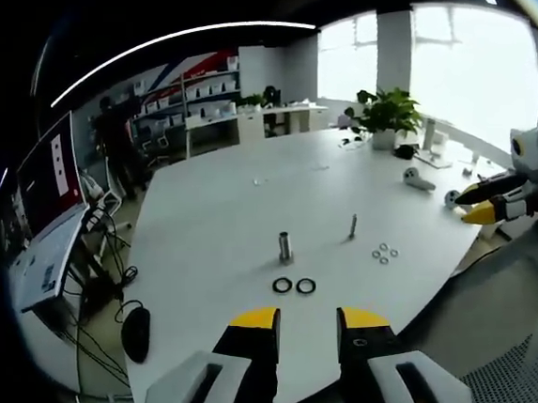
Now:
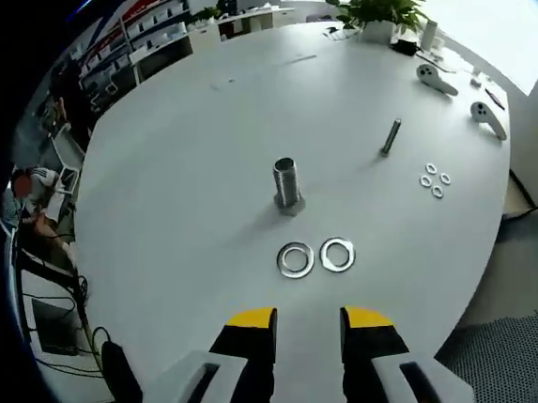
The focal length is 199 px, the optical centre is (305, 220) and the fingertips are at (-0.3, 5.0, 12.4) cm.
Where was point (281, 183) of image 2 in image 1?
[282, 245]
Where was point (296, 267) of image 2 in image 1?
[282, 290]
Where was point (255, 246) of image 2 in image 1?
[258, 279]
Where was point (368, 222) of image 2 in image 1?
[330, 273]
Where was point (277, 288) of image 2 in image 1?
[268, 300]
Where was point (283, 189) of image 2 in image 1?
[283, 249]
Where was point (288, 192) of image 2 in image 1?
[285, 251]
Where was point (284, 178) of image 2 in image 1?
[283, 243]
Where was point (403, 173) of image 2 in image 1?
[361, 248]
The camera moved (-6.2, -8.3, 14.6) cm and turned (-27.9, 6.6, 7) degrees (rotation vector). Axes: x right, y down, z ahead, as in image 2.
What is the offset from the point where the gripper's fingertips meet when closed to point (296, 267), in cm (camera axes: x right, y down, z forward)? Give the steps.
Match in image 1: (282, 290)
Lens distortion: small
With the camera's turn undone = (282, 290) rotated by (27.9, -6.6, -7) degrees = (262, 194)
Parallax in y = 194 − 267 = -73 px
Pixels from centre = 194 − 220 = -26 px
Depth = (focal length × move down − pixels from centre × move ahead) ÷ parallax = (199 × (-8.3) − (-26) × 14.6) ÷ (-73) = (-1651.7 − (-379.6)) ÷ (-73) = -1272.1 ÷ (-73) = 17.4 cm
Right of the camera = (x − centre x) × depth ÷ focal length = (296 − 305) × 17.4 ÷ 199 = -0.8 cm
Down from the camera = (y − centre y) × depth ÷ focal length = (267 − 220) × 17.4 ÷ 199 = 4.1 cm
Offset = (right, down, depth) − fingertips = (-0.8, 4.1, 17.4) − (-0.3, 5.0, 12.4) = (-0.5, -0.9, 5.0) cm
Would the fingertips close on that exact spot? no
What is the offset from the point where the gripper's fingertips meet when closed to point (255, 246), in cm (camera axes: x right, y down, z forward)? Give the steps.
Match in image 1: (258, 279)
Lens distortion: small
With the camera's turn undone = (258, 279) rotated by (27.9, -6.6, -7) degrees = (236, 187)
Parallax in y = 187 − 246 = -59 px
Pixels from centre = 187 − 220 = -33 px
Depth = (focal length × move down − pixels from centre × move ahead) ÷ parallax = (199 × (-8.3) − (-33) × 14.6) ÷ (-59) = (-1651.7 − (-481.8)) ÷ (-59) = -1169.9 ÷ (-59) = 19.8 cm
Right of the camera ≈ -5.1 cm
Down from the camera ≈ 2.7 cm
Offset = (right, down, depth) − fingertips = (-5.1, 2.7, 19.8) − (-0.3, 5.0, 12.4) = (-4.8, -2.3, 7.4) cm
Would the fingertips close on that exact spot? no
